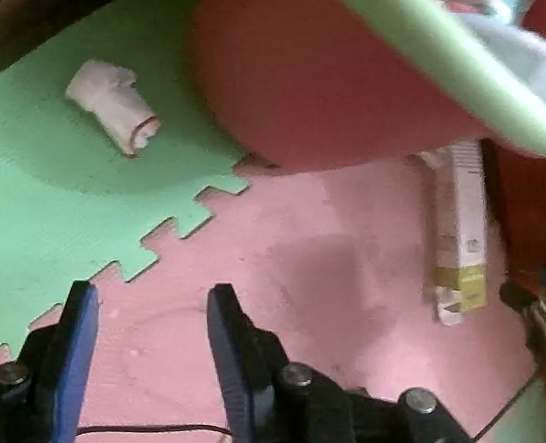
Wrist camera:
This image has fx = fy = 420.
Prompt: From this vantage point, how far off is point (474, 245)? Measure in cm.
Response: 42.1 centimeters

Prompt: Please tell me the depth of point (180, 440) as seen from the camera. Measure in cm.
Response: 33.4 centimeters

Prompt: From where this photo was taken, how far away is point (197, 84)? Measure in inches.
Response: 13.8 inches

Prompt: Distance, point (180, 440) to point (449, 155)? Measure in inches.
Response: 15.1 inches

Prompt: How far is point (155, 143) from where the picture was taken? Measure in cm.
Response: 33.4 centimeters

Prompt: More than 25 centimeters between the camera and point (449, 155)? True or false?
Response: true

